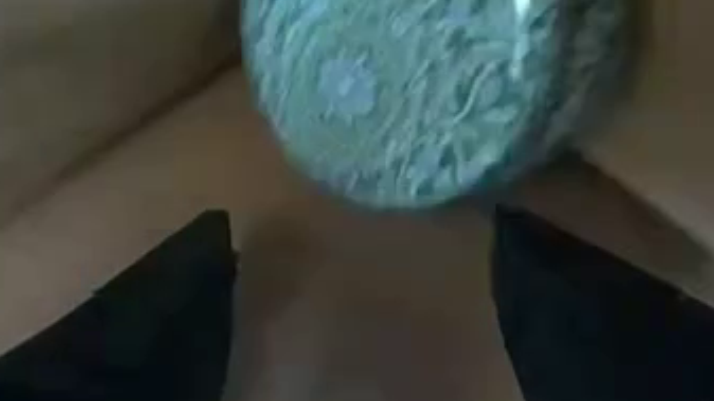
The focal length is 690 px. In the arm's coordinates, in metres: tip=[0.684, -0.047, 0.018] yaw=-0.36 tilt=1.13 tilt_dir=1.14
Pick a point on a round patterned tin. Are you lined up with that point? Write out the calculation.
Round patterned tin: at (426, 9)
Going straight down, the gripper lands at: (356, 306)
Error right in the picture ≈ 0.002 m
Error up in the picture ≈ 0.028 m
Picture right, in the arm's axes = (cos(yaw), sin(yaw)) = (cos(-0.36), sin(-0.36)) = (0.936, -0.352)
Picture up, in the arm's axes = (-sin(yaw), cos(yaw)) = (0.352, 0.936)
Move = error right * picture right + error up * picture up = 0.002 * (0.936, -0.352) + 0.028 * (0.352, 0.936) = (0.012, 0.026) m
Goal = tip + move = (0.684, -0.047) + (0.012, 0.026) = (0.696, -0.021) m
Length of the move = sqrt(0.012^2 + 0.026^2) = 0.029 m
Lined up (within 0.02 m)? 0.029 >= 0.02, so no
